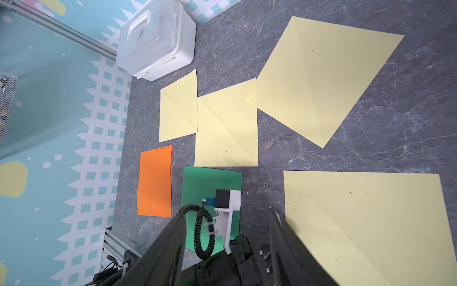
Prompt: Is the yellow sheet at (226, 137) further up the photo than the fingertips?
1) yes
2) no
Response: 1

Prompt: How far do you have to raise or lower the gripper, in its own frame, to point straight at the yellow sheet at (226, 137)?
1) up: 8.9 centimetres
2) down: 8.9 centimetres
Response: 2

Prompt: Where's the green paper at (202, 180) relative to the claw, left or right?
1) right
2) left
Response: 2

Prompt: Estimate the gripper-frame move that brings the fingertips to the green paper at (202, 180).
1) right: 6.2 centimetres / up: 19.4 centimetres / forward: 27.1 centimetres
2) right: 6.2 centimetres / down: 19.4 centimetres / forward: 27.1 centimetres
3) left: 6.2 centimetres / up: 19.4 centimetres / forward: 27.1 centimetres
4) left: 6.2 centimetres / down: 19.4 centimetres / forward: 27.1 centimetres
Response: 4

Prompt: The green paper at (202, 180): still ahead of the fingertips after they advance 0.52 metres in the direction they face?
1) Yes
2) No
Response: 2

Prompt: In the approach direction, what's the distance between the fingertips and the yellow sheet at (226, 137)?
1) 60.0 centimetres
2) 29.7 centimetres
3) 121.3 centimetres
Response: 2

